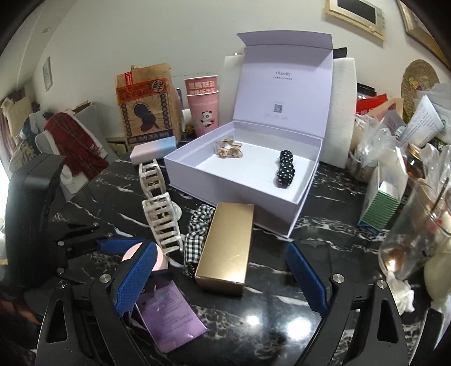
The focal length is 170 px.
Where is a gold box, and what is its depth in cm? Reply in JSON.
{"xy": [223, 262], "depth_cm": 15.1}
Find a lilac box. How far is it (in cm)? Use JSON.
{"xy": [285, 79], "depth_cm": 31.1}
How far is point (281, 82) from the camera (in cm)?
31.9
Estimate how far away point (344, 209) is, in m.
0.232
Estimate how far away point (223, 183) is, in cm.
22.4
